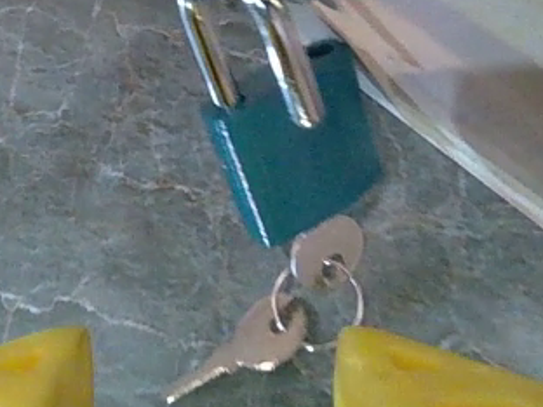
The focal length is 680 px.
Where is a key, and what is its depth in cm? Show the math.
Location: (338, 239)
Edge pixels: (291, 252), (361, 252)
Size in pixels = 361 - 291 = 70 px
True size: about 1.2 cm
Distance = focal length * true size / size in pixels = 680 * 1.2 / 70 = 11.7 cm
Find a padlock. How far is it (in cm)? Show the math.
Location: (268, 134)
Edge pixels: (204, 106), (354, 68)
Size in pixels = sqrt((354 - 204)^2 + (106 - 68)^2) = 155 px
True size: about 2.4 cm
Distance = focal length * true size / size in pixels = 680 * 2.4 / 155 = 10.5 cm
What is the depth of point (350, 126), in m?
0.107
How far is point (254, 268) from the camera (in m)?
0.124
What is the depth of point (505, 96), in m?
0.070
